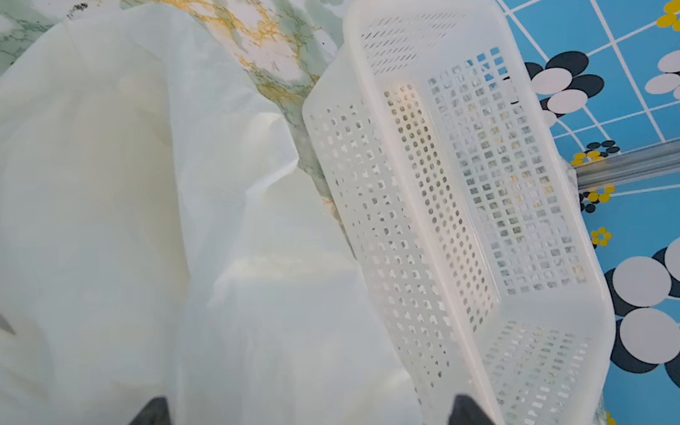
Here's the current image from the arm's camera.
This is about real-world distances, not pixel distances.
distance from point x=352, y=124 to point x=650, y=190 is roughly 70.6 centimeters
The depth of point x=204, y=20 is 30.7 centimeters.
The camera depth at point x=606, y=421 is 66.5 centimeters.
